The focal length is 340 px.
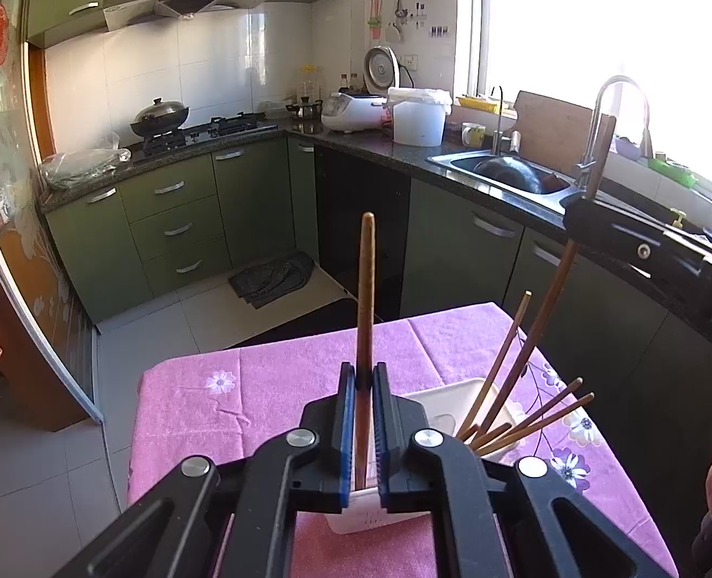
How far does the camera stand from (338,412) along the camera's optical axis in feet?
0.303

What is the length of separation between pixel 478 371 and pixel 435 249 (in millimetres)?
635

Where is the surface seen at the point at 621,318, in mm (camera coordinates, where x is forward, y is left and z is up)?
(557, -578, -64)

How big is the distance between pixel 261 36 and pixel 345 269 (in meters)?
1.603

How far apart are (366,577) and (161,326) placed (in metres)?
1.637

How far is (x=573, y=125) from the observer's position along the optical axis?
914 millimetres

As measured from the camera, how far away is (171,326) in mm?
1521

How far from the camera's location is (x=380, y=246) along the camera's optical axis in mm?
1266

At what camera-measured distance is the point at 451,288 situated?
102.4 cm

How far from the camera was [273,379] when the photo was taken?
0.426 metres

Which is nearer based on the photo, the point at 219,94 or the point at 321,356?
the point at 321,356

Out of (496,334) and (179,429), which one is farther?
(496,334)

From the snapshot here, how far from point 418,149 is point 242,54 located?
1.416 m

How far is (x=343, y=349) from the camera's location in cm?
47.3

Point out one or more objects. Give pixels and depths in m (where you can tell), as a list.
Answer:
- sink (466, 163): 1.006 m
- pink floral cloth (256, 371): 0.437 m
- brown wooden utensil handle (365, 283)
- wok (160, 117): 1.251 m
- white utensil holder (451, 414): 0.222 m

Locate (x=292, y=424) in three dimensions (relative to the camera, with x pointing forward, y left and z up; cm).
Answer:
(37.1, 7.6, -16.1)

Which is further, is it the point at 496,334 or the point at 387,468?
the point at 496,334

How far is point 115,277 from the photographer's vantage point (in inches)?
53.39
